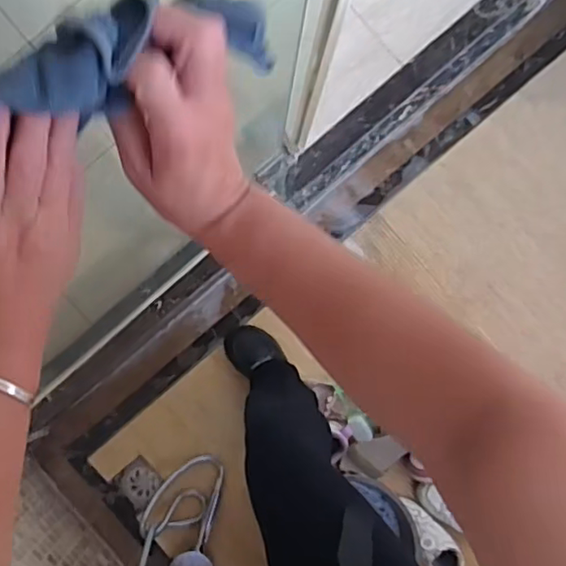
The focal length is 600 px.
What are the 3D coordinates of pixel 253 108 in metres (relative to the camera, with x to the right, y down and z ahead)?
(-0.069, -0.376, 1.331)

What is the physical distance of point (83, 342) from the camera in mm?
1194

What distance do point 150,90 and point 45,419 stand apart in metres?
1.064

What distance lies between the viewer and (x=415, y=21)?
1.395m

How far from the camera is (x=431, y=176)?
138.1cm

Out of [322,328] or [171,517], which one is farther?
[171,517]

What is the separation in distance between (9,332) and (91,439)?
1.041 meters

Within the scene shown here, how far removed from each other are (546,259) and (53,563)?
119.7 centimetres

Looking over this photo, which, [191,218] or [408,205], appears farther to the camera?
[408,205]

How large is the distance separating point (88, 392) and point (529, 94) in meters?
1.169

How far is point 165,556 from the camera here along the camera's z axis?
4.081 feet

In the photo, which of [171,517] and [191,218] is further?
[171,517]

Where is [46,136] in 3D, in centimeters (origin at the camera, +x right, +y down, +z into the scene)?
(-12.9, -7.9, 32.1)

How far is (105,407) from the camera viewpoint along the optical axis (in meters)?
1.322

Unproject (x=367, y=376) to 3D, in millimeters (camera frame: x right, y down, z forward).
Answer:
(51, 59, 371)

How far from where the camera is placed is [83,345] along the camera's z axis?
3.922 feet

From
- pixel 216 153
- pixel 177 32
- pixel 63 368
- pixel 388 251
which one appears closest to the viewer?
pixel 177 32

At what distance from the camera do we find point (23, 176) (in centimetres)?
32.6

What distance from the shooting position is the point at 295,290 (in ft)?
1.242

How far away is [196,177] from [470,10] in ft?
4.148

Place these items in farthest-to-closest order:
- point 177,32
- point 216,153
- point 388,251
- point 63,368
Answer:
point 388,251
point 63,368
point 216,153
point 177,32

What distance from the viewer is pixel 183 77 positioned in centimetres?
33.4

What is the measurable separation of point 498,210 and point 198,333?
703mm
